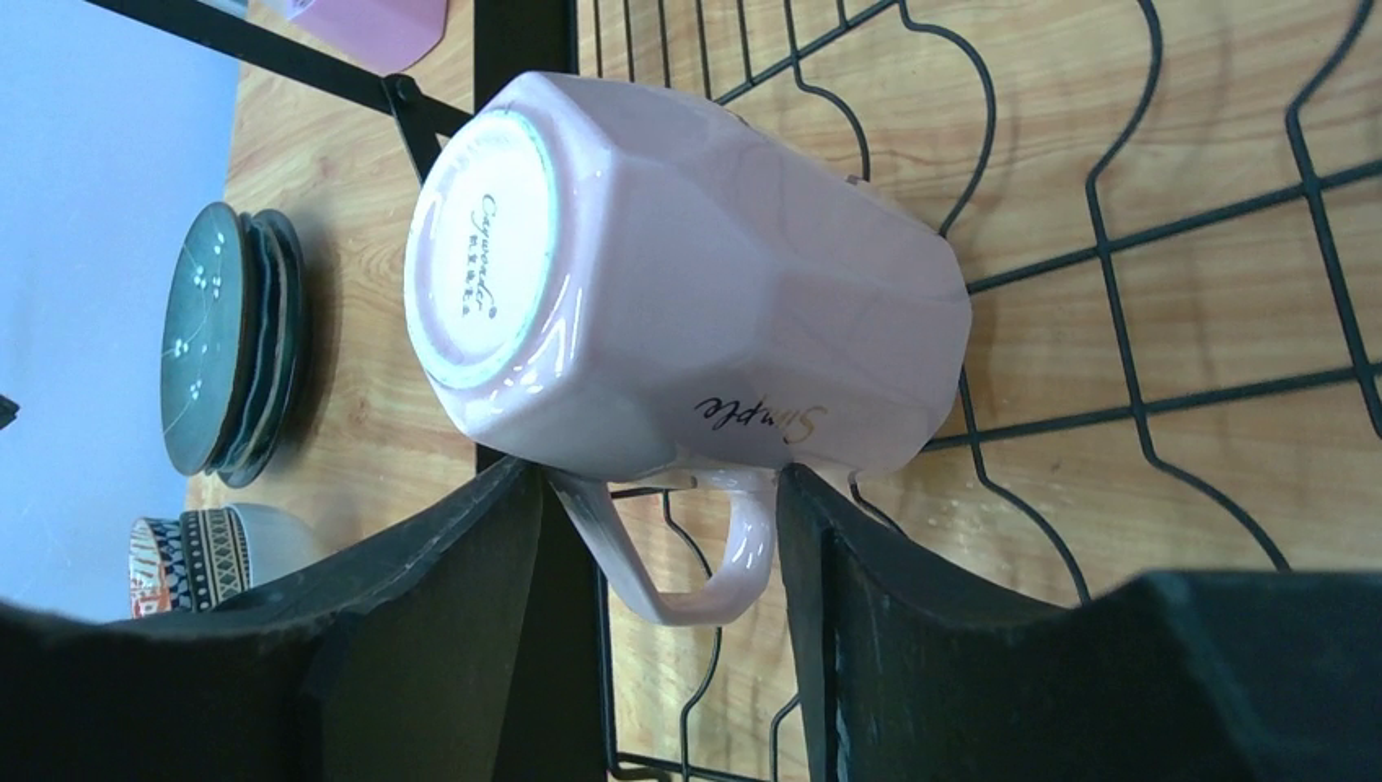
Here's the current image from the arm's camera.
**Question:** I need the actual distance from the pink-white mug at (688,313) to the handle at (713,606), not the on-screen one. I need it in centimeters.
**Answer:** Approx. 7.4 cm

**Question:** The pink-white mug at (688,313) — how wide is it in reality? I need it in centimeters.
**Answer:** Approx. 9.7 cm

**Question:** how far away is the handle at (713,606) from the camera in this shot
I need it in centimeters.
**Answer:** Approx. 15.3 cm

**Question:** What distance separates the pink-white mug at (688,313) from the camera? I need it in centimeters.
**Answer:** Approx. 10.9 cm

